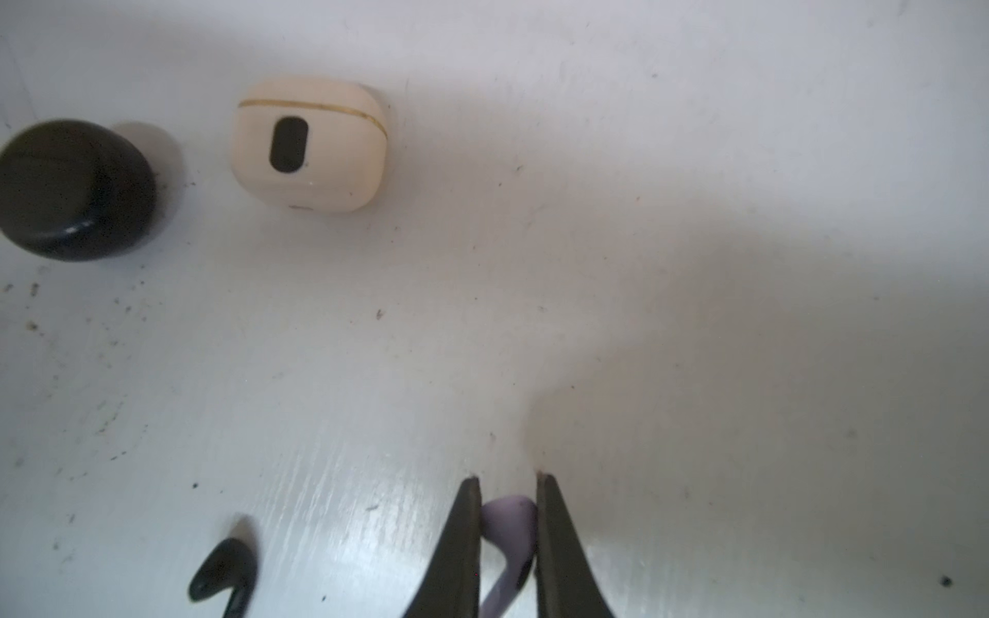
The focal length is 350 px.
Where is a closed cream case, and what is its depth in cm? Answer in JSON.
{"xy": [309, 143], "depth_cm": 11.8}
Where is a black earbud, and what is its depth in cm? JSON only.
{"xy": [222, 574], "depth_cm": 11.3}
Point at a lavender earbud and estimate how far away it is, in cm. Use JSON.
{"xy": [509, 527], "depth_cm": 9.2}
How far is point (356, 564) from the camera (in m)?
0.122
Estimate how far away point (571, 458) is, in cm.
12.7
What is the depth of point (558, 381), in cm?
13.0
